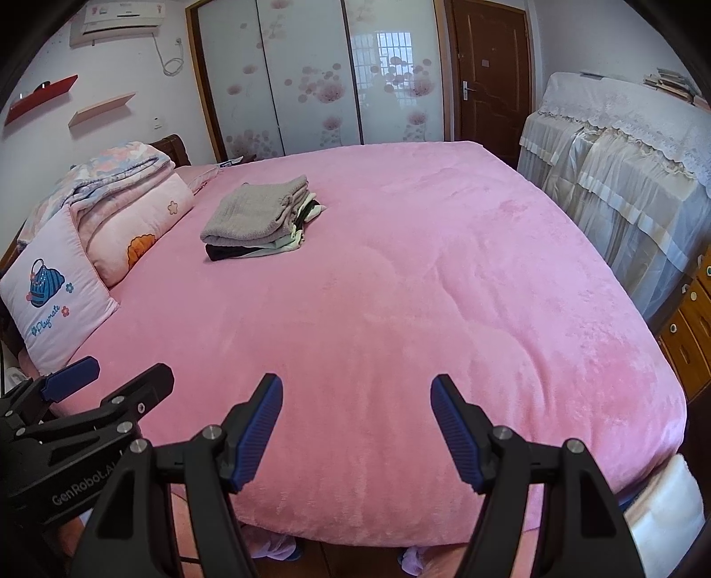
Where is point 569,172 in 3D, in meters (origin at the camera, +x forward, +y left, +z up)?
(0.987, -1.131, 0.712)

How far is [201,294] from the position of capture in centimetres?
53.8

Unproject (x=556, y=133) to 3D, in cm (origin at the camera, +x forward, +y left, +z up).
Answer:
(104.2, -119.2, 103.2)

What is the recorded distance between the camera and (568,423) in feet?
0.83

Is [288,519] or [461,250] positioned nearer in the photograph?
[288,519]

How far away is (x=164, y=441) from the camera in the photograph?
11.71 inches

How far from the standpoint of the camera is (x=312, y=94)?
5.534ft

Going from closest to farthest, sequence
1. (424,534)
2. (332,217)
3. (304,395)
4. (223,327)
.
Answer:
(424,534) < (304,395) < (223,327) < (332,217)

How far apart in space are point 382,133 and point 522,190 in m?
1.59

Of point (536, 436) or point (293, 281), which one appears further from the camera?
point (293, 281)

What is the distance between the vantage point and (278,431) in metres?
0.31

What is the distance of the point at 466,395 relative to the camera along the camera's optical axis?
311 millimetres

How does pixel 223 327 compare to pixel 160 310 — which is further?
pixel 160 310

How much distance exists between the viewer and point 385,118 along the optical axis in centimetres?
181.1

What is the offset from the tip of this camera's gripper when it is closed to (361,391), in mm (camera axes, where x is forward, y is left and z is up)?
(208, -4, -73)

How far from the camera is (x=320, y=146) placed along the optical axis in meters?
2.03

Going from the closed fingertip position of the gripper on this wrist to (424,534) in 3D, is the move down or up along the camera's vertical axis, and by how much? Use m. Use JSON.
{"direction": "down", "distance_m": 0.209}

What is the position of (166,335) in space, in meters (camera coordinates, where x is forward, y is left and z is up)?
(0.455, 0.392, -0.060)

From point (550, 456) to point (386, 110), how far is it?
7.702ft

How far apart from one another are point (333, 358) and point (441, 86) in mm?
2267

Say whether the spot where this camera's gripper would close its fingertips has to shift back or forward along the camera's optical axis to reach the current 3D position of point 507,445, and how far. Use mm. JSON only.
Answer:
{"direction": "back", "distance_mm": 62}

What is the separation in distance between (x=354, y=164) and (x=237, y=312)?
951 mm

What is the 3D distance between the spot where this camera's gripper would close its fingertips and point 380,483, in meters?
0.20

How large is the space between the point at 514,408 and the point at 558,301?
0.25 m

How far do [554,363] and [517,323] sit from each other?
0.09 m

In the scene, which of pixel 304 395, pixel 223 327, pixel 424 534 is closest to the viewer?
pixel 424 534

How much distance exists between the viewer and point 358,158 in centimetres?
119.2
